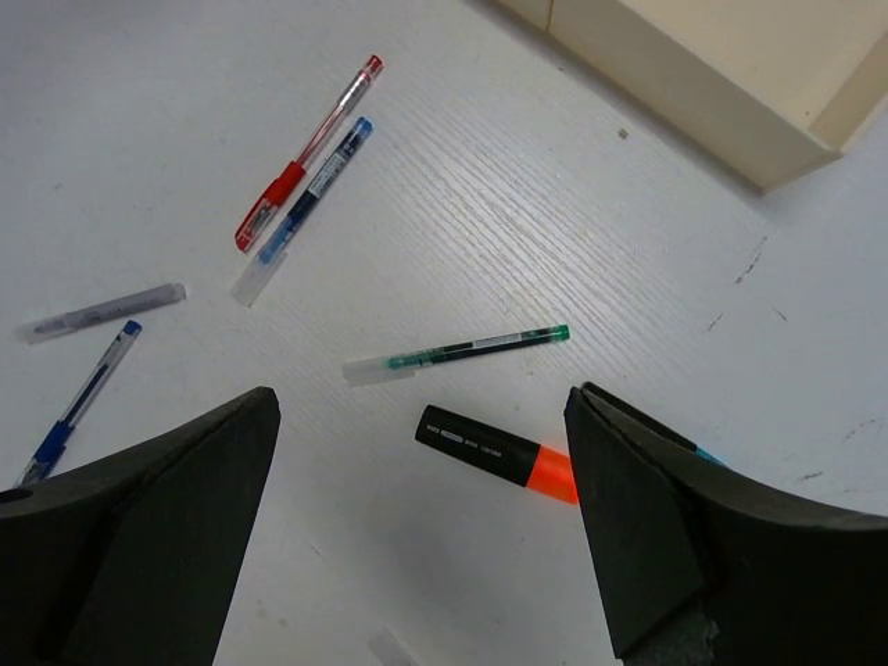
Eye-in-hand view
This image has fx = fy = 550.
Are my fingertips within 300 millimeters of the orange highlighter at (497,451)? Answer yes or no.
Yes.

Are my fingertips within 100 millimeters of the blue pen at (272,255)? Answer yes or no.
No.

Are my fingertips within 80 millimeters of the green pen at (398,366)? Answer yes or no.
No.

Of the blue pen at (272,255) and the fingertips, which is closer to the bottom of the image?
The fingertips.

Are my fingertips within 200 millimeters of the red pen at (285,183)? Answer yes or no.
No.

